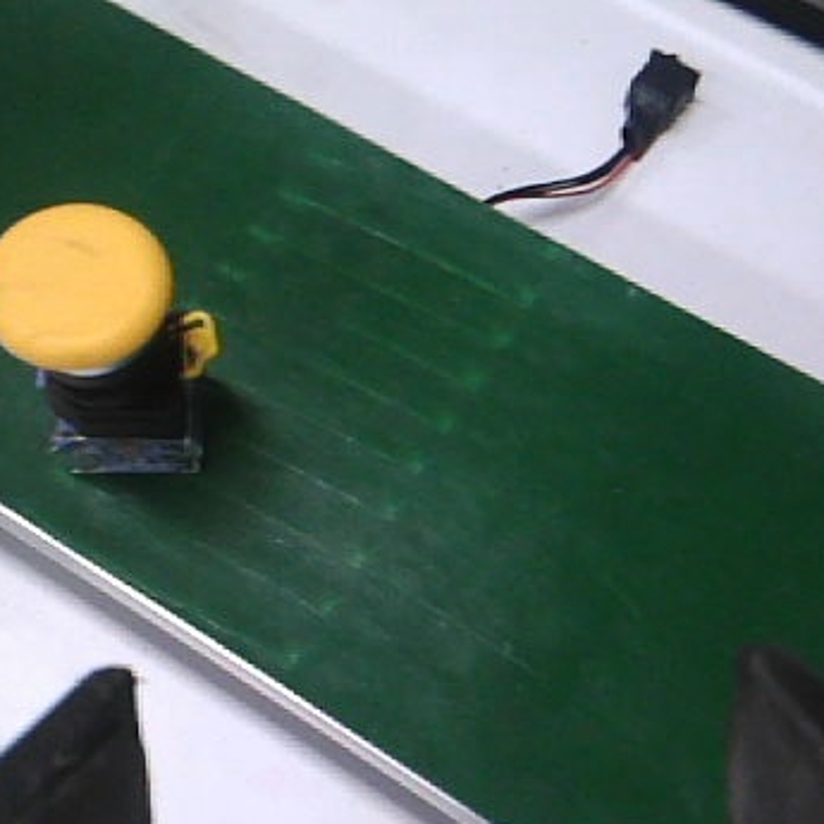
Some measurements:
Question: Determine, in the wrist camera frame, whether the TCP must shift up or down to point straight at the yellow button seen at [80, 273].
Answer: up

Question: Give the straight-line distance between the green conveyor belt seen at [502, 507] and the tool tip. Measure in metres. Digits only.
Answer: 0.186

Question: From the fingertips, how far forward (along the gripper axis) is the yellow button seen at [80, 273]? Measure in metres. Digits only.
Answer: 0.125

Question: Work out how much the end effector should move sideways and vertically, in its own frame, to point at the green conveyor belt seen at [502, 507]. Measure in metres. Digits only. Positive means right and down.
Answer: 0.015, 0.055

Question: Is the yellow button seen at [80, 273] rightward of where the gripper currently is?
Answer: No.

